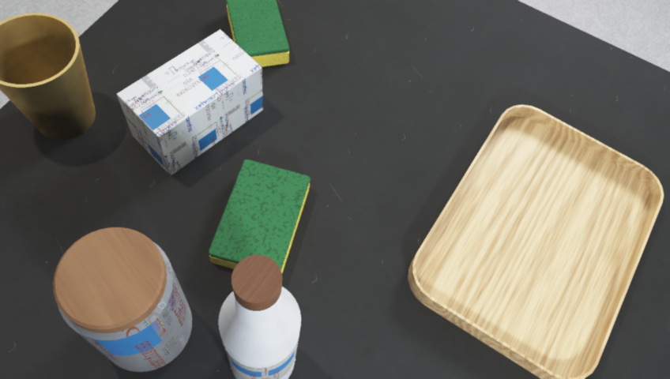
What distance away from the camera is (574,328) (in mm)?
593

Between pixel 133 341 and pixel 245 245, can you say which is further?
pixel 245 245

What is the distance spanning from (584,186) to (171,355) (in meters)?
0.48

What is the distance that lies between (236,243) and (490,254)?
0.26 metres

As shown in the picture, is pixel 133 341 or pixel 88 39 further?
pixel 88 39

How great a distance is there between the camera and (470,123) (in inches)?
27.61

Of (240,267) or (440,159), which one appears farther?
(440,159)

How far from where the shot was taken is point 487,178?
665mm

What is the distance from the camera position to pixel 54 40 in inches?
23.66

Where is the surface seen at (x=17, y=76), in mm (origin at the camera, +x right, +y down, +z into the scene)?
(-327, -116, 608)

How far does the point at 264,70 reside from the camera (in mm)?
709

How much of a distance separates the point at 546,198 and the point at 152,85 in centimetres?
44.0

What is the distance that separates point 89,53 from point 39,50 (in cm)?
9.1

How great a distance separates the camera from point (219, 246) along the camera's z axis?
1.882ft

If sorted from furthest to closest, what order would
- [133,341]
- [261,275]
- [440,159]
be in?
[440,159]
[133,341]
[261,275]

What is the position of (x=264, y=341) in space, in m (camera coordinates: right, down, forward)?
(-0.048, 0.104, 0.401)

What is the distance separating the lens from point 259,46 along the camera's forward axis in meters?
0.69

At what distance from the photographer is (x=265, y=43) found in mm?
693

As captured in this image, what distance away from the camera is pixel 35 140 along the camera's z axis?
0.64 meters

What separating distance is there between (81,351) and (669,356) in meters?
0.57

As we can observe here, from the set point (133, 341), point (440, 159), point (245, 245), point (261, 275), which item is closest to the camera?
point (261, 275)

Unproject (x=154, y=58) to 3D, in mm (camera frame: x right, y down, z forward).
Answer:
(-215, -156, 702)

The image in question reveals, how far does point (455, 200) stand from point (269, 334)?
1.041 feet
